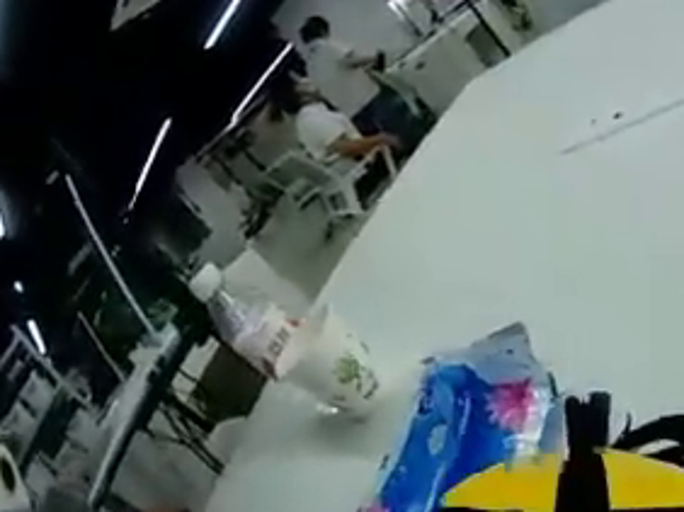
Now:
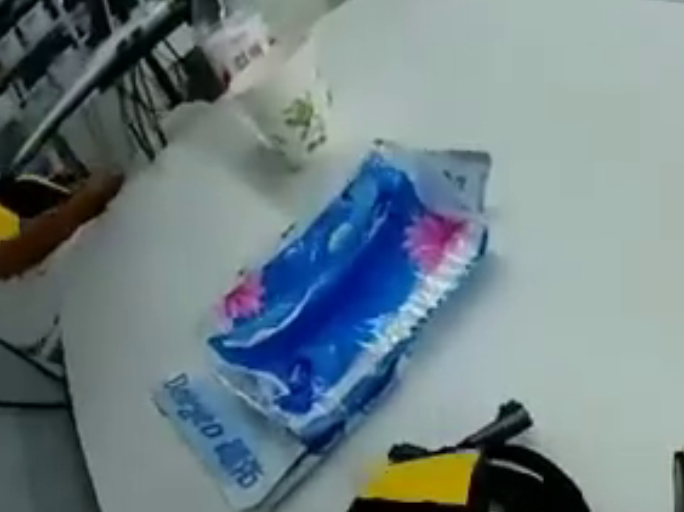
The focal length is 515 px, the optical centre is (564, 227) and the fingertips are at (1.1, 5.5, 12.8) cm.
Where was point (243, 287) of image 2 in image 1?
out of view
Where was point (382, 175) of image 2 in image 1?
[449, 375]
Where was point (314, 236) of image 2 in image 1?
[411, 453]
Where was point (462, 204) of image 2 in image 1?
[522, 364]
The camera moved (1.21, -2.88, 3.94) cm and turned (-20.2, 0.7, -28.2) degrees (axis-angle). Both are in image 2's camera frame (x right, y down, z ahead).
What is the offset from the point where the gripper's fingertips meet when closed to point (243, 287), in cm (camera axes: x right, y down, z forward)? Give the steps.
Match in image 1: out of view, so can't triangulate
Depth ≈ 23.9 cm
Right of the camera ≈ -17.4 cm
Down from the camera ≈ 3.3 cm
Offset = (right, down, depth) - fingertips = (-17.4, 3.3, 23.9) - (1.1, 5.5, 12.8) = (-18.5, -2.2, 11.1) cm
Would closing now pinch that exact spot? no
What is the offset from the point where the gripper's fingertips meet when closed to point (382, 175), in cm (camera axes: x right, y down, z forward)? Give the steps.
Match in image 1: (449, 375)
Lens distortion: too large to triangulate
Depth ≈ 23.9 cm
Right of the camera ≈ -8.9 cm
Down from the camera ≈ -2.5 cm
Offset = (right, down, depth) - fingertips = (-8.9, -2.5, 23.9) - (1.1, 5.5, 12.8) = (-10.0, -8.0, 11.1) cm
Would closing now pinch that exact spot? no
